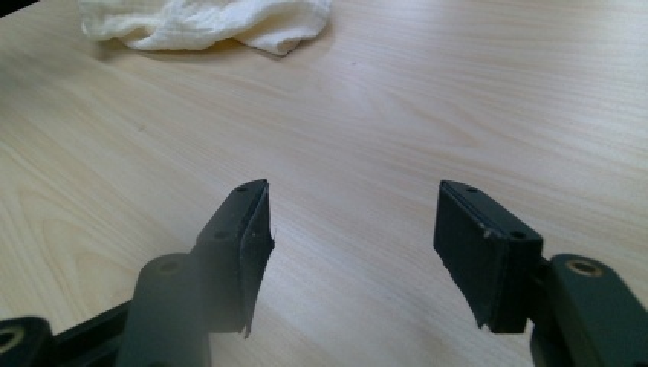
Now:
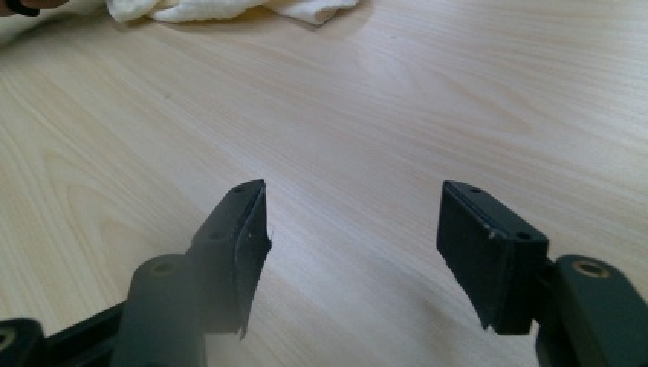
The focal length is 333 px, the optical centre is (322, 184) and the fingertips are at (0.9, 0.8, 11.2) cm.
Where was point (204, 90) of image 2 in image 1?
[175, 120]
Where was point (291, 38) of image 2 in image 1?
[257, 68]
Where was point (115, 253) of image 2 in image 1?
[90, 282]
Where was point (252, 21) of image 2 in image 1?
[220, 51]
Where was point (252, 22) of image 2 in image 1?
[221, 52]
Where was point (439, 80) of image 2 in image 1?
[395, 102]
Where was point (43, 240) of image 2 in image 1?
[17, 275]
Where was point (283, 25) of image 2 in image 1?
[250, 55]
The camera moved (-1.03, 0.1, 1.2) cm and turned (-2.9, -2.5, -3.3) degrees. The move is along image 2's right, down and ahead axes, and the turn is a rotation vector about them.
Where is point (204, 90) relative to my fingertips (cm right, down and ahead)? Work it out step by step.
Same point in image 1: (175, 120)
Lens distortion: small
Corrected for the turn = (175, 120) rotated by (2.9, 2.5, 3.3) degrees = (195, 96)
Disparity in x = 195 - 204 = -9 px, too small to triangulate
Estimated depth ≈ 22.4 cm
Right of the camera = (x - centre x) · depth / focal length = (204 - 322) · 22.4 / 333 = -7.9 cm
Down from the camera = (y - centre y) · depth / focal length = (90 - 184) · 22.4 / 333 = -6.3 cm
From the fingertips = (right, down, depth) - fingertips = (-7.9, -6.3, 22.4) - (0.9, 0.8, 11.2) = (-8.8, -7.1, 11.2) cm
Between the fingers? no
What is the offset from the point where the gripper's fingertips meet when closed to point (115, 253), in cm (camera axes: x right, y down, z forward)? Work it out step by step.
Same point in image 1: (90, 282)
Lens distortion: small
Corrected for the turn = (90, 282) rotated by (2.9, 2.5, 3.3) degrees = (109, 249)
Disparity in x = 109 - 115 = -6 px, too small to triangulate
Estimated depth ≈ 15.8 cm
Right of the camera = (x - centre x) · depth / focal length = (115 - 322) · 15.8 / 333 = -9.8 cm
Down from the camera = (y - centre y) · depth / focal length = (253 - 184) · 15.8 / 333 = 3.3 cm
From the fingertips = (right, down, depth) - fingertips = (-9.8, 3.3, 15.8) - (0.9, 0.8, 11.2) = (-10.7, 2.5, 4.6) cm
Between the fingers? no
